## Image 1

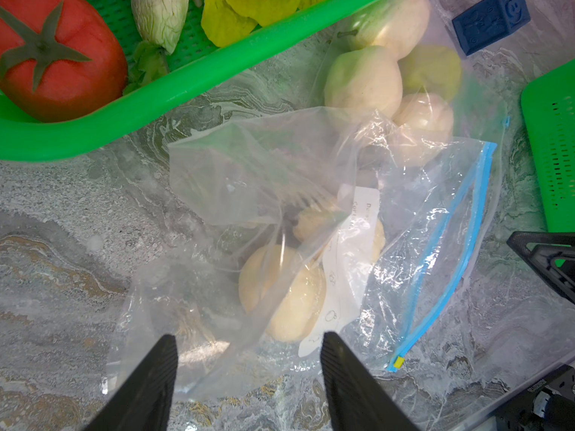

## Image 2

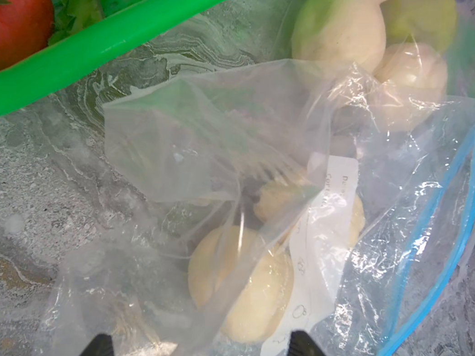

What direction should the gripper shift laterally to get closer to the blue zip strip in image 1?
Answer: Right.
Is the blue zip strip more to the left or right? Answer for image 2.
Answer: Right.
